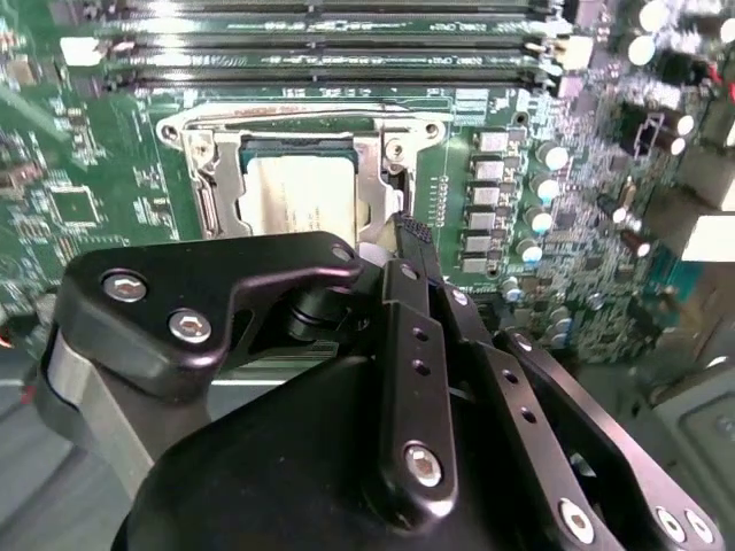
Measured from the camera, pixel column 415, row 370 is 82 mm away.
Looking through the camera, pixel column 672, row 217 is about 166 mm away.
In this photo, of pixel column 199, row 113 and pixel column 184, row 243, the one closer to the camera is pixel column 184, row 243.
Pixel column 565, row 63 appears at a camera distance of 136 mm.
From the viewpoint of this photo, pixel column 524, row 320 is 207 mm away.
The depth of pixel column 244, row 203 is 170 mm.
